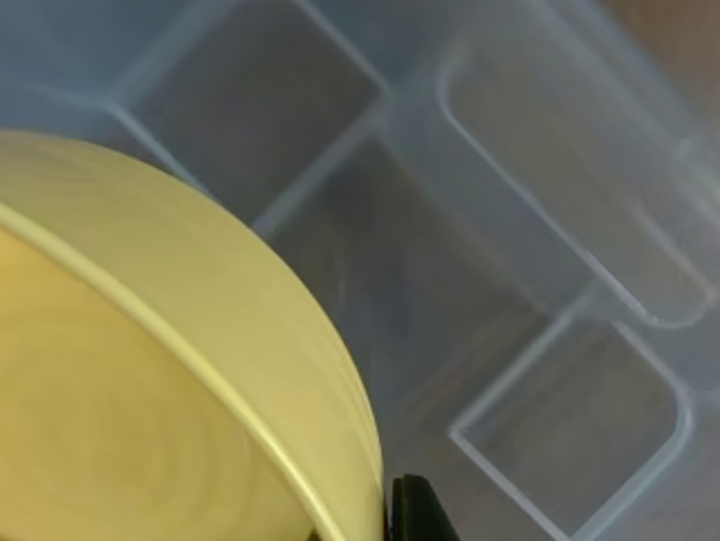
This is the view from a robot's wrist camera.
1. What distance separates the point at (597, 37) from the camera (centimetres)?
26.6 cm.
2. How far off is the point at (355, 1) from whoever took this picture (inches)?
The depth is 10.3 in.
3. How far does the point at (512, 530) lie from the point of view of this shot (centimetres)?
Somewhere near 28.0 cm.
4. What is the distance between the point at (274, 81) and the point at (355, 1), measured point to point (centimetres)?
roughly 4.2 cm
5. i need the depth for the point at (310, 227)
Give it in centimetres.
Around 26.7 cm.
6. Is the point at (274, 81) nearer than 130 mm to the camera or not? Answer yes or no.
no
